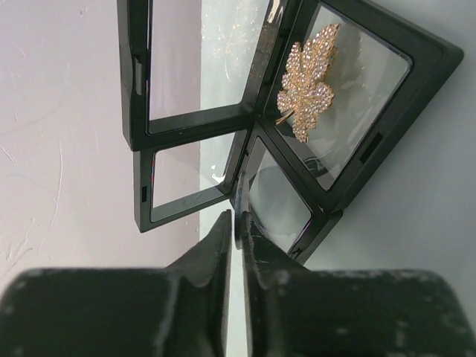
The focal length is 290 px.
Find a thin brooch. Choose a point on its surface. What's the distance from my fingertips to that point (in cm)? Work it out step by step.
Where the fingertips would meet: at (236, 215), depth: about 14.9 cm
Thin brooch: at (306, 97), depth: about 11.3 cm
Ahead = object depth - fingertip depth = 11.3 - 14.9 = -3.6 cm
Right of the fingertips: about 2.8 cm
Down from the fingertips: about -5.0 cm
Total distance = sqrt(ahead^2 + right^2 + down^2) = sqrt((-3.6)^2 + 2.8^2 + (-5.0)^2) = 6.8 cm
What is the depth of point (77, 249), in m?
0.29
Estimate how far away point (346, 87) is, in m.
0.10
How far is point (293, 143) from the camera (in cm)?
13.4
